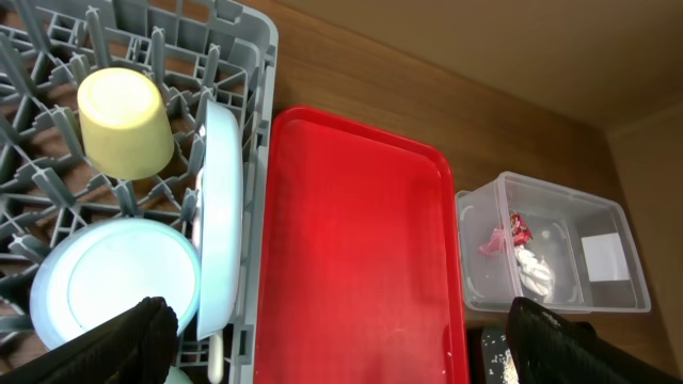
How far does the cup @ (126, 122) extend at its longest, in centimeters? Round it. 10 cm
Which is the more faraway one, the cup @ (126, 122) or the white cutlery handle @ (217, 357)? the white cutlery handle
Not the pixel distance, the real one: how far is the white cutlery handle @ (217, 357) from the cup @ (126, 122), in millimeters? 215 mm
